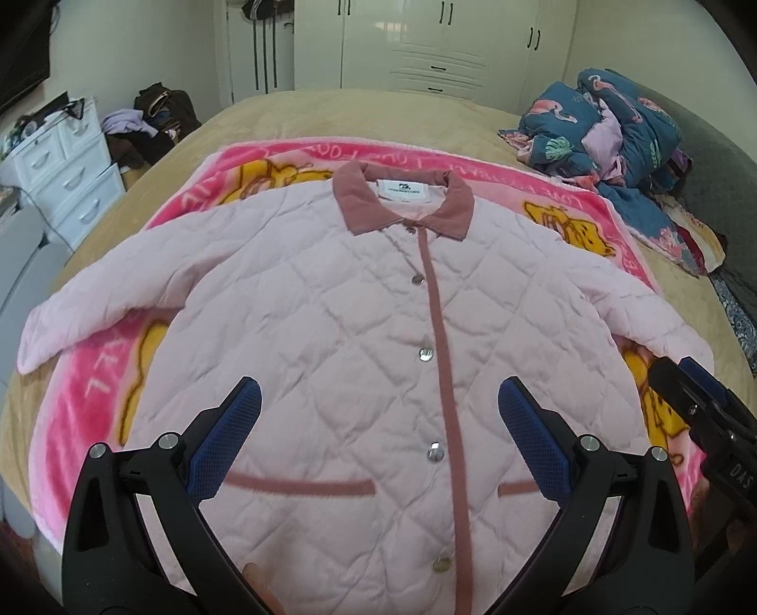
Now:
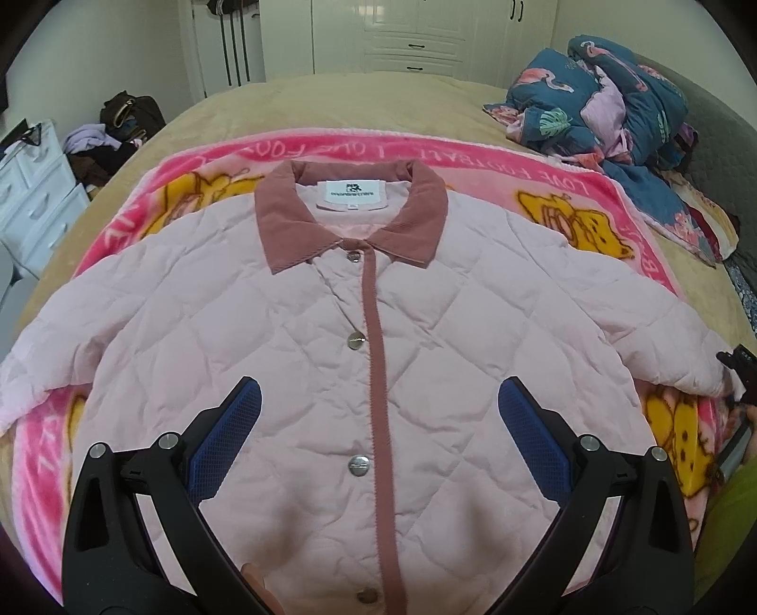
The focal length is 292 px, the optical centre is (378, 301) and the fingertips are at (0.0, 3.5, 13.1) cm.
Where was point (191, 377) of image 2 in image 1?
[295, 296]
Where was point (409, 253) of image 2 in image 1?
[450, 231]
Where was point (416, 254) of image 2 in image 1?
[455, 232]
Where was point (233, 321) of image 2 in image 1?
[326, 262]
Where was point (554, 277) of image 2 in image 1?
[551, 259]
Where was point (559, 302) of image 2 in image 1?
[553, 273]
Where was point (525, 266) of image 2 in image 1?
[530, 249]
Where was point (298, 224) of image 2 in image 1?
[372, 205]
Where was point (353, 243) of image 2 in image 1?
[410, 222]
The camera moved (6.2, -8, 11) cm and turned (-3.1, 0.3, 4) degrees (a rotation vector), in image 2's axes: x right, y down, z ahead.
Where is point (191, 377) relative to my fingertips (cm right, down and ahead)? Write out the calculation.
Same point in image 1: (295, 296)
Lens distortion: too large to triangulate
Depth by eye ≈ 20.3 cm
Right of the camera ≈ -15.7 cm
Down from the camera ≈ 6.4 cm
From the fingertips = (right, down, depth) − fingertips = (-15.7, 6.4, 20.3) − (0.0, 3.5, 13.1) = (-15.7, 2.9, 7.2) cm
Is that point where the fingertips would close? no
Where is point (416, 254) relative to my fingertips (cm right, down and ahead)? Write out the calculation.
Same point in image 1: (455, 232)
Lens distortion: too large to triangulate
Depth by eye ≈ 29.0 cm
Right of the camera = (x − centre x) × depth ÷ focal length = (416 − 378) × 29.0 ÷ 292 = 3.8 cm
Down from the camera = (y − centre y) × depth ÷ focal length = (254 − 301) × 29.0 ÷ 292 = -4.7 cm
From the fingertips = (right, down, depth) − fingertips = (3.8, -4.7, 29.0) − (0.0, 3.5, 13.1) = (3.8, -8.2, 15.9) cm
Is that point where the fingertips would close? no
